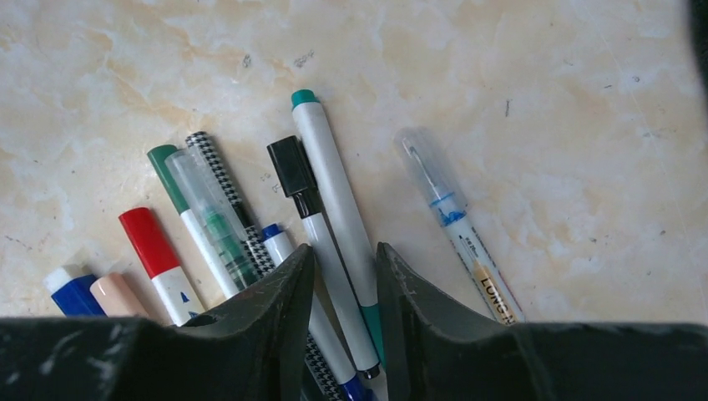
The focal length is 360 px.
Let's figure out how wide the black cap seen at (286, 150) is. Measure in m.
0.014
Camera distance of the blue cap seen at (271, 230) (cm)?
15.1
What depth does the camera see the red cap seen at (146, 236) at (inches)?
6.0
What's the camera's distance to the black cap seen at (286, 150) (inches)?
5.9
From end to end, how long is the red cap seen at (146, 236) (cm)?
3.0
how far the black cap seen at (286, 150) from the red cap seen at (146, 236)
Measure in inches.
2.8
